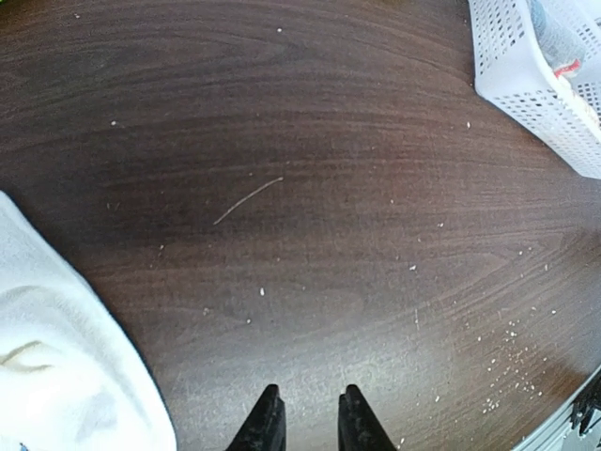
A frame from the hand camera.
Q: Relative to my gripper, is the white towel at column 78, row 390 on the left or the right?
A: Left
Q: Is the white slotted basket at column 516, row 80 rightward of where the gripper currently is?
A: Yes
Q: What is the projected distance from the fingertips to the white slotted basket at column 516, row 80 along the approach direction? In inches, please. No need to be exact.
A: 8 in
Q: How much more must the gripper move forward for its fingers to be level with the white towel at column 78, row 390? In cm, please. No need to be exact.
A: 3 cm
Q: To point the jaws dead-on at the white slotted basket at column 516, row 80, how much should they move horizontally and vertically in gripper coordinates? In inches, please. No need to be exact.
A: Right 7 in / up 5 in
